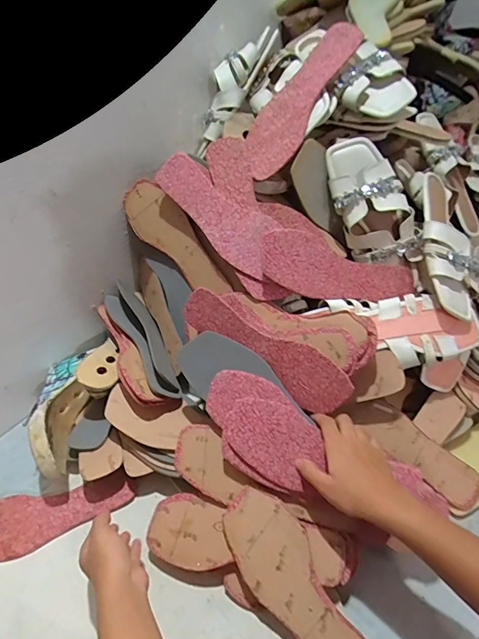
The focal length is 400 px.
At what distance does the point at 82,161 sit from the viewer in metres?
0.576

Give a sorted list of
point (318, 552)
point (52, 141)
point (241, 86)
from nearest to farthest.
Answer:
point (318, 552) < point (52, 141) < point (241, 86)

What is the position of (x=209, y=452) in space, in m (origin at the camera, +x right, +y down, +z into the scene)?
(-0.038, 0.171, 0.511)

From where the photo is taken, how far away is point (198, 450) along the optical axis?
51.4 cm

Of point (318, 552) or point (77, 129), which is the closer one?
point (318, 552)

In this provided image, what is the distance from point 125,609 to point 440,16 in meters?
1.273

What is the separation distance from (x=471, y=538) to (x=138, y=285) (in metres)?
0.618

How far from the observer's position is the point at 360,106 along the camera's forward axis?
56.1cm

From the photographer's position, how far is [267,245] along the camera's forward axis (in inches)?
21.15

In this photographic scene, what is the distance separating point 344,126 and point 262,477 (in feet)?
1.722

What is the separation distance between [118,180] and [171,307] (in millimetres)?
219

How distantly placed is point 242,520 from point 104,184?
521mm

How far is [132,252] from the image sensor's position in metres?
0.715

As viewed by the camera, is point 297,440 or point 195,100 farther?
point 195,100

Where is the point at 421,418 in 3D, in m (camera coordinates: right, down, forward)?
(0.271, 0.147, 0.591)

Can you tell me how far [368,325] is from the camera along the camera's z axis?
0.515 m

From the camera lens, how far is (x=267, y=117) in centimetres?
58.2

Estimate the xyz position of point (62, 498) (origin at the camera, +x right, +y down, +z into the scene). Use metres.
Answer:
(-0.256, 0.259, 0.575)

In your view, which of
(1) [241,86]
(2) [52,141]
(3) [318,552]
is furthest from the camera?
(1) [241,86]

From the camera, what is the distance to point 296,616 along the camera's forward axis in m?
0.440

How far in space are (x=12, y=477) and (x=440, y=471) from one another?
628mm

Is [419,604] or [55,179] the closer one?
[419,604]

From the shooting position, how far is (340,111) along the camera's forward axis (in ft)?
1.937
